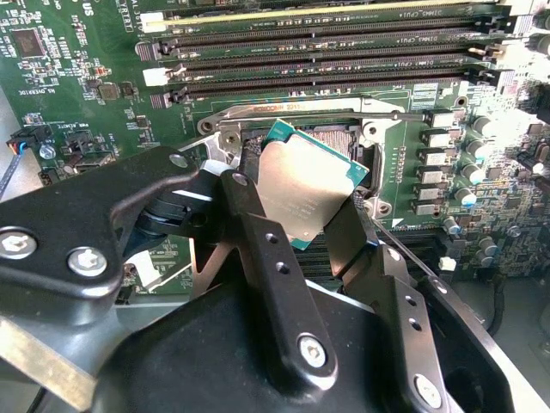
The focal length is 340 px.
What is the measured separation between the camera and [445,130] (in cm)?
17.1

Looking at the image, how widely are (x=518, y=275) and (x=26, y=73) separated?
0.311 metres

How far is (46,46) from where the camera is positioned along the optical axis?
15.2 cm

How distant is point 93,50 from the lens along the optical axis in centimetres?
15.3

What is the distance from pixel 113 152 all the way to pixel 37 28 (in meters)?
0.062

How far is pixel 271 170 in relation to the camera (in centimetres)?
14.1

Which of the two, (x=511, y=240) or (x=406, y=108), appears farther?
(x=511, y=240)

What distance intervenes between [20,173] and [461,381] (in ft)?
0.784

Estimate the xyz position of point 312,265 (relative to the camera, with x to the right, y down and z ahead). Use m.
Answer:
(0.024, 0.039, 0.218)

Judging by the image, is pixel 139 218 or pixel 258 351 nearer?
pixel 258 351

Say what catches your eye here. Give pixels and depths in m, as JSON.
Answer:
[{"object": "cpu", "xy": [302, 188], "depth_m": 0.146}]

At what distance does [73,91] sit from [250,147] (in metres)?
0.096

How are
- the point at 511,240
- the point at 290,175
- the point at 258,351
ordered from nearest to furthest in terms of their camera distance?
the point at 258,351
the point at 290,175
the point at 511,240

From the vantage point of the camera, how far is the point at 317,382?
0.057 metres

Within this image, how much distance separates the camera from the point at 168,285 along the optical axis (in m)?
0.233

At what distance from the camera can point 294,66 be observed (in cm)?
15.4

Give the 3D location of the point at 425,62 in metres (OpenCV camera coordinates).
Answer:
(0.068, -0.064, 0.152)

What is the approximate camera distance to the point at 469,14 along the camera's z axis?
0.141 metres
